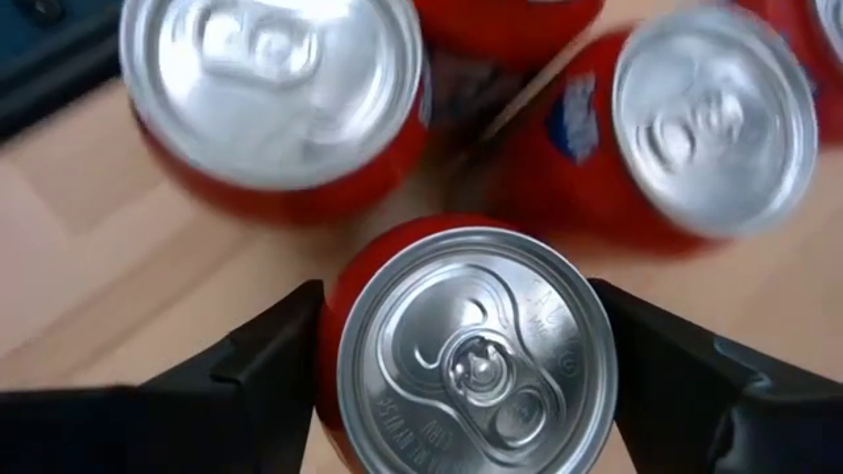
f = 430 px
Say left or right: where is the gripper relative to the silver can at (x=713, y=103) in the picture? left
Toward which side of the image, left or right, must the red soda can at (x=660, y=153) move to be horizontally centred? left
Based on this camera view, which vertical direction (up or down) moves the gripper toward the red soda can at (x=660, y=153)? up
